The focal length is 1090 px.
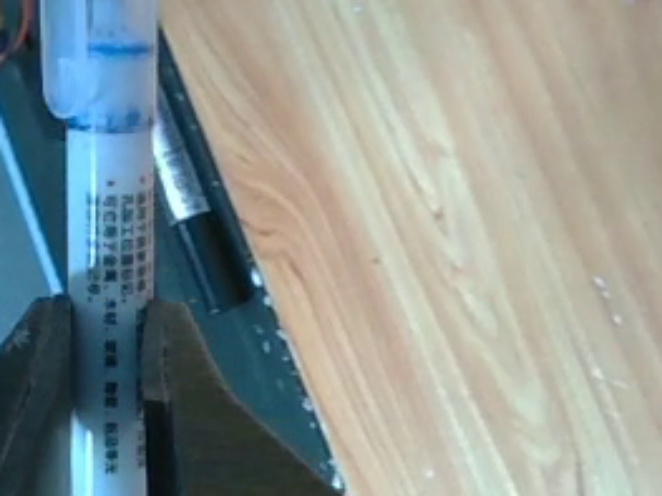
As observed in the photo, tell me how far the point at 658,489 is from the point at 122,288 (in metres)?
0.189

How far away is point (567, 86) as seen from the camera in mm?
273

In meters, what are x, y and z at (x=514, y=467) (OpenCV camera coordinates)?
(0.048, 0.059, 0.310)

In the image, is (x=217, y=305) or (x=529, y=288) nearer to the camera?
(x=529, y=288)

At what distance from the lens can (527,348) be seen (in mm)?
298

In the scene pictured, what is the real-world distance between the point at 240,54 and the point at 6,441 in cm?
27.2

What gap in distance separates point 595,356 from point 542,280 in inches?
0.88

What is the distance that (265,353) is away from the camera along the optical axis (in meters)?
0.373

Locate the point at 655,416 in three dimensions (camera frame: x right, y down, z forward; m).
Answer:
(0.075, 0.040, 0.276)

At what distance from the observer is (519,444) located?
0.307 meters

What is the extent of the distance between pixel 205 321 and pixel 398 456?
89mm

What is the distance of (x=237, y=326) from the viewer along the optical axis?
37.9cm

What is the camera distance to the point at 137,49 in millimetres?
128

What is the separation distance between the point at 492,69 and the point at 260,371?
142 millimetres

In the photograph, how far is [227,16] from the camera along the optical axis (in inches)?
13.82

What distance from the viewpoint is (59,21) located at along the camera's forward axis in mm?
127

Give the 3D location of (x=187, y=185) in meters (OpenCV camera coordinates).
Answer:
(-0.051, -0.022, 0.372)

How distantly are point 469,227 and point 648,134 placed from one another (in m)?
0.058

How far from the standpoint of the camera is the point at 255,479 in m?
0.084
